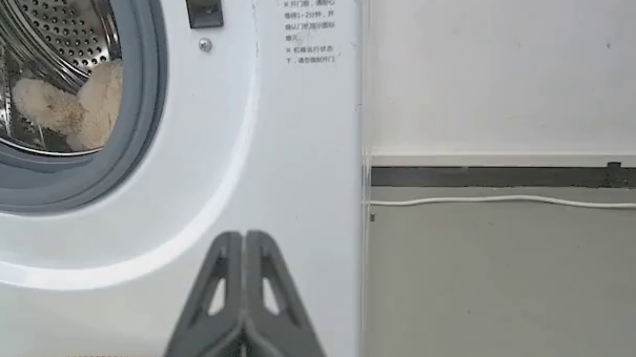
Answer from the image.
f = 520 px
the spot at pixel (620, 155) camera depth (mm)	916
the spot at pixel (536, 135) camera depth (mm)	920
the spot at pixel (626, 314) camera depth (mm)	726
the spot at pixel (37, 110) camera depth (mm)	488
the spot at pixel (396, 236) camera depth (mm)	887
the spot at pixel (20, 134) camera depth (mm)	512
